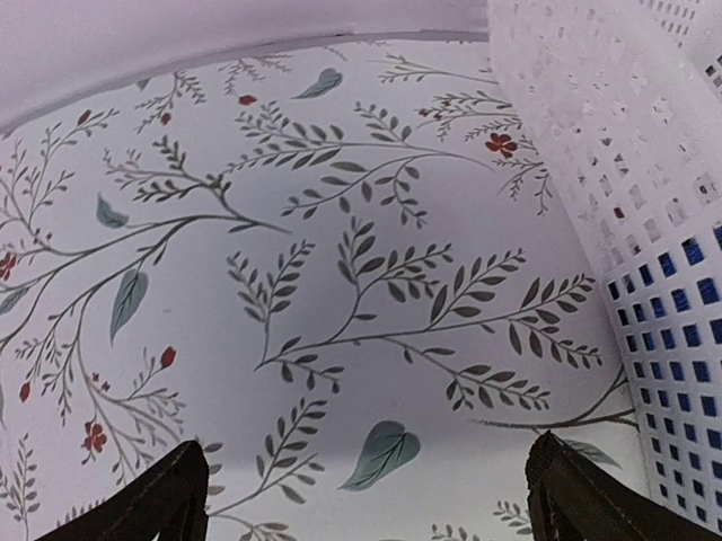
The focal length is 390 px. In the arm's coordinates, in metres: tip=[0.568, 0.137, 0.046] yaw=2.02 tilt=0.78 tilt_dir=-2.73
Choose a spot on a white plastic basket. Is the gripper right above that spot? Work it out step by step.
White plastic basket: at (615, 98)
Going straight down, the gripper lands at: (364, 448)
Error right in the image ≈ 0.071 m
Error up in the image ≈ 0.089 m
Image right, in the arm's axes = (cos(yaw), sin(yaw)) = (cos(2.02), sin(2.02)) = (-0.434, 0.901)
Image up, in the arm's axes = (-sin(yaw), cos(yaw)) = (-0.901, -0.434)
Move = error right * image right + error up * image up = 0.071 * (-0.434, 0.901) + 0.089 * (-0.901, -0.434) = (-0.111, 0.025) m
New position = tip + move = (0.568, 0.137) + (-0.111, 0.025) = (0.457, 0.162) m
Distance to move = sqrt((-0.111)^2 + 0.025^2) = 0.114 m
Lined up (within 0.02 m)? 0.114 >= 0.02, so no
